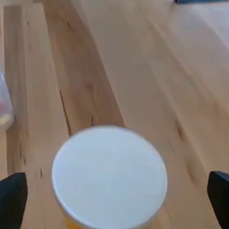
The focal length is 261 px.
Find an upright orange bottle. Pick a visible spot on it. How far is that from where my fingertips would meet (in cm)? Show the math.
Where the fingertips would meet: at (121, 182), depth ~ 10.9 cm
Upright orange bottle: at (108, 182), depth ~ 9.9 cm
Ahead = object depth - fingertip depth = 9.9 - 10.9 = -1.0 cm
Right of the fingertips ~ -0.6 cm
Down from the fingertips ~ -0.2 cm
Distance = sqrt(ahead**2 + right**2 + down**2) = sqrt((-1.0)**2 + (-0.6)**2 + (-0.2)**2) = 1.2 cm
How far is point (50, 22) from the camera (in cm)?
28.1
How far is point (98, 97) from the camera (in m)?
0.22
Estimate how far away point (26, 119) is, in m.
0.20
